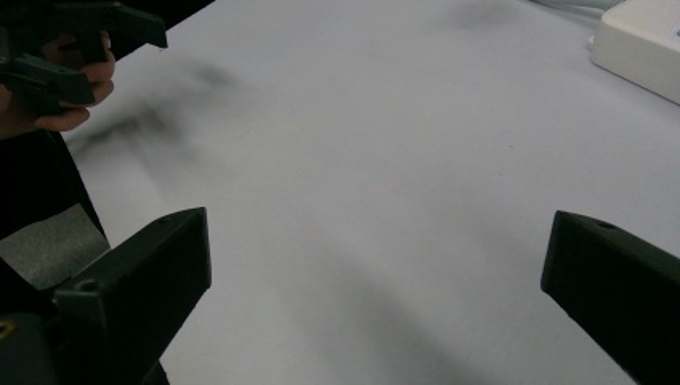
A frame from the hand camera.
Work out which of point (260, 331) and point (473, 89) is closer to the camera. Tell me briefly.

Of point (260, 331) and point (473, 89), the camera is closer to point (260, 331).

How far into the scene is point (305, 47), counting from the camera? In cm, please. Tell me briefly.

Measured from the camera, point (305, 47) is 35.4 cm away.

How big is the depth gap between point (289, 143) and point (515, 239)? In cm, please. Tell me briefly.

With point (515, 239) set to zero depth, point (289, 143) sits at 9.8 cm.

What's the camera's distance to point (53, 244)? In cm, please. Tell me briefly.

In camera coordinates, point (53, 244) has a depth of 130.8 cm.

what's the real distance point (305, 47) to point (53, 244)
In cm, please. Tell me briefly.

The estimated distance from point (53, 244) to point (305, 47) is 145.7 cm.

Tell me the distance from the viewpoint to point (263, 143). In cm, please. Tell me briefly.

The estimated depth of point (263, 143) from the camera is 27.7 cm.

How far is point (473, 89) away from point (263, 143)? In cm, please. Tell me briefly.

As the crow flies, point (473, 89) to point (263, 143) is 16.1 cm.

